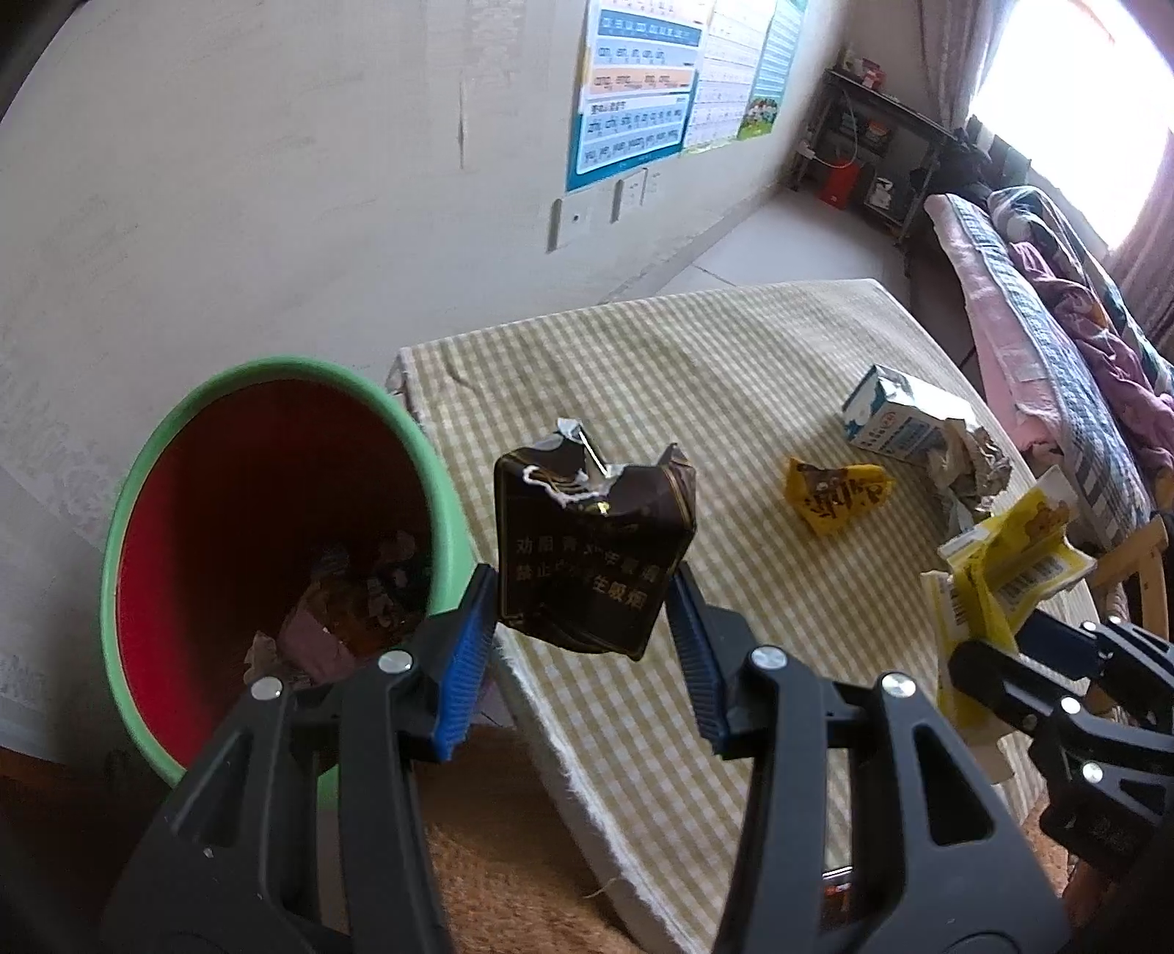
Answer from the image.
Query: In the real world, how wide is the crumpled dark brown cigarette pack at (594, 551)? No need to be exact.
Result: ~0.05 meters
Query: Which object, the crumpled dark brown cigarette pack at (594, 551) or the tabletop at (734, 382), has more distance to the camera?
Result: the tabletop
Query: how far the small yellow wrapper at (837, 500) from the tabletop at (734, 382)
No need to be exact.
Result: ~0.11 meters
